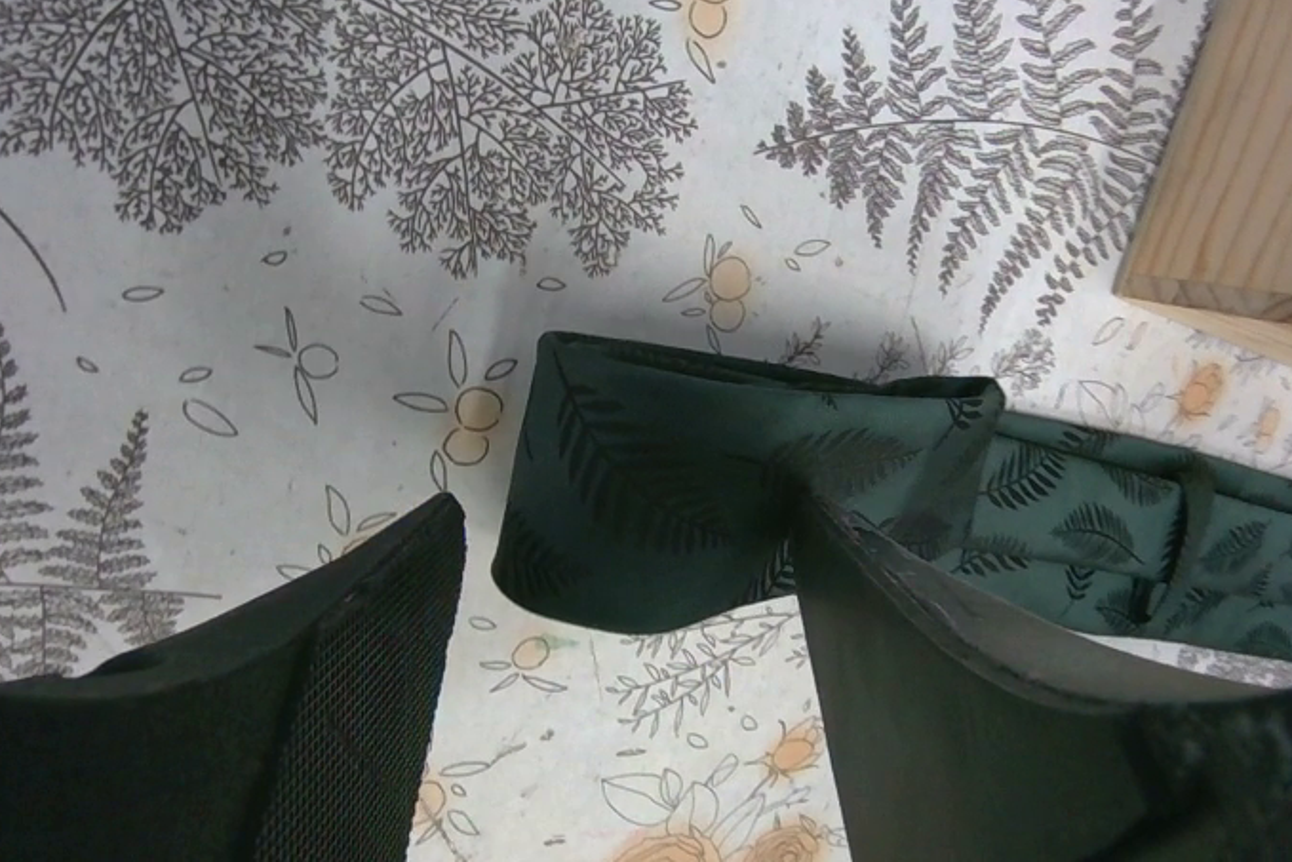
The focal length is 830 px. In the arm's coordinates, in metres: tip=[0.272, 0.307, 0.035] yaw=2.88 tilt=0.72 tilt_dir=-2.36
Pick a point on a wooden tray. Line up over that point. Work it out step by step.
Wooden tray: at (1279, 257)
Going straight down, the gripper lands at: (629, 515)
Offset right in the picture ≈ 0.168 m
Offset up in the picture ≈ 0.041 m
Picture right, in the arm's axes = (cos(yaw), sin(yaw)) = (cos(2.88), sin(2.88)) = (-0.966, 0.259)
Picture up, in the arm's axes = (-sin(yaw), cos(yaw)) = (-0.259, -0.966)
Move = offset right × picture right + offset up × picture up = 0.168 × (-0.966, 0.259) + 0.041 × (-0.259, -0.966) = (-0.173, 0.004) m
Goal = tip + move = (0.272, 0.307) + (-0.173, 0.004) = (0.099, 0.311) m
Length of the move = √((-0.173)² + 0.004²) = 0.173 m
Lined up to begin with (within 0.02 m)? 0.173 ≥ 0.02, so no
